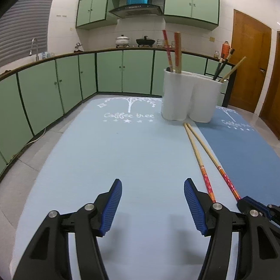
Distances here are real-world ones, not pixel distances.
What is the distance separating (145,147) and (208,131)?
0.170 meters

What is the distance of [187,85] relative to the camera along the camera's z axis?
27.1 centimetres

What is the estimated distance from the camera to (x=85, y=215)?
64mm

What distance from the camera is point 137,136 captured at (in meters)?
0.270

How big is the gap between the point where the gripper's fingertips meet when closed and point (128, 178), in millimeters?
68

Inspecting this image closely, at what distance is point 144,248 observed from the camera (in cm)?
10.7

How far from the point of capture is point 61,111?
1370 mm

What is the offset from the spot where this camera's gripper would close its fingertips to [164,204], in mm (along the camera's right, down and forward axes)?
(18, 42, 24)

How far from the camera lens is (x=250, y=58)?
140.4cm

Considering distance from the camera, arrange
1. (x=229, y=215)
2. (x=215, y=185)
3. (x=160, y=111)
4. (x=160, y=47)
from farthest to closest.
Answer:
1. (x=160, y=47)
2. (x=160, y=111)
3. (x=215, y=185)
4. (x=229, y=215)

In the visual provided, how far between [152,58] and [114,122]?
1708 millimetres

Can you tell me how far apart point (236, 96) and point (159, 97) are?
156.6 centimetres

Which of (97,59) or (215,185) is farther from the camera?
(97,59)

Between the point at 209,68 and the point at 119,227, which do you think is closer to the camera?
the point at 119,227

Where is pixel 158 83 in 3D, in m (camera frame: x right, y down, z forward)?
(0.260, -0.842, 1.799)

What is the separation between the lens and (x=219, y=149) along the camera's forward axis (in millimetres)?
240

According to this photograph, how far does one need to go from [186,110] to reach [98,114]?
23.6 cm

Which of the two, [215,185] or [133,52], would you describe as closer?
[215,185]

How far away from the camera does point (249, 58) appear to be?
4.658ft

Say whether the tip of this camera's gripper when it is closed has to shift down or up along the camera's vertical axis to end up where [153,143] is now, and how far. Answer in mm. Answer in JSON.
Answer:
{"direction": "up", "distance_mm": 35}

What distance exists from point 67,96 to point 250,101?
3167mm

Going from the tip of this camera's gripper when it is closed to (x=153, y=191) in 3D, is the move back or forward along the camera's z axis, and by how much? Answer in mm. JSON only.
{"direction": "forward", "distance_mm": 41}

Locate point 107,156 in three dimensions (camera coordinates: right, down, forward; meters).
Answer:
(-0.056, 0.028, 0.223)

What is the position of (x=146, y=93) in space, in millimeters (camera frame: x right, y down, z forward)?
(88, -719, 1950)

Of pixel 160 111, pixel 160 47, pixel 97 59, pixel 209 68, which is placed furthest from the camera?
pixel 97 59

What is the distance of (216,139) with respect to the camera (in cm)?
27.0

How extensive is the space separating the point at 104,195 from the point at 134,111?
11.69 inches
